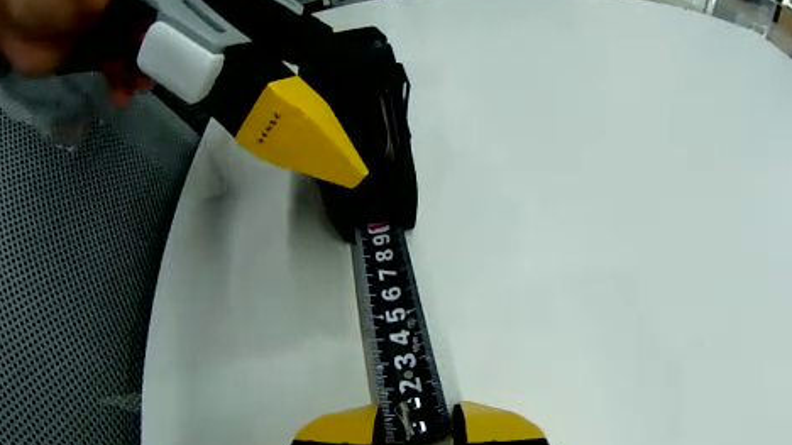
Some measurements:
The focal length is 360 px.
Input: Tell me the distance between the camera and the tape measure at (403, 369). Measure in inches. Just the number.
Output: 4.9
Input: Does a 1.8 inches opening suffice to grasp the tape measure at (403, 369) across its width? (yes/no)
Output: yes
